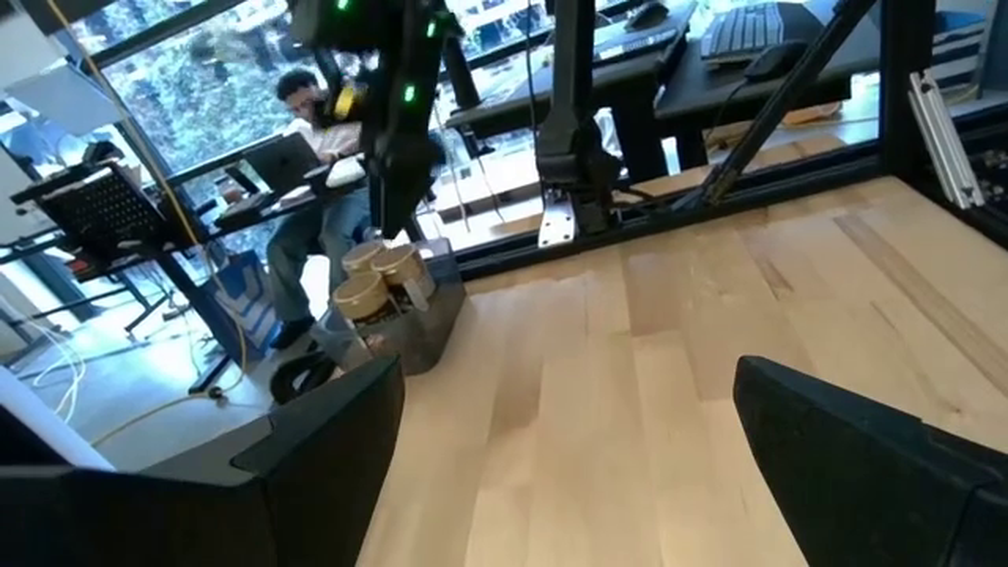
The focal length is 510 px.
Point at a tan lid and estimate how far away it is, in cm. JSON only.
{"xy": [363, 292], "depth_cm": 56.9}
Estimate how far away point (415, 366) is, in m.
0.589
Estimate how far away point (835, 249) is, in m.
0.519
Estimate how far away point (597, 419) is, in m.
0.441
